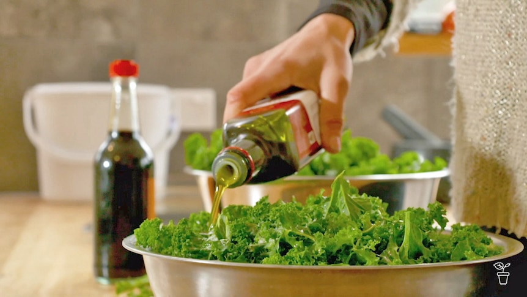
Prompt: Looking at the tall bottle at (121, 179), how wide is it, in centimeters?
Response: 6.1 centimeters.

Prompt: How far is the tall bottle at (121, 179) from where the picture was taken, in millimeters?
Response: 1119 millimeters.

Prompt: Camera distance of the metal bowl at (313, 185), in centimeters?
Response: 114.9 centimeters.

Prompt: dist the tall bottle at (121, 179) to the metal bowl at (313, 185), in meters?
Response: 0.209 meters.

